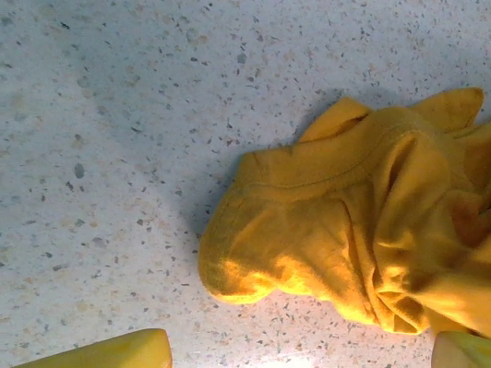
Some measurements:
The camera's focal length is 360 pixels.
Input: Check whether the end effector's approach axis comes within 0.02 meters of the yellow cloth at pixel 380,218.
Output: no
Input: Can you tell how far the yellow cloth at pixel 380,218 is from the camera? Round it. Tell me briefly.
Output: 0.17 meters or so.
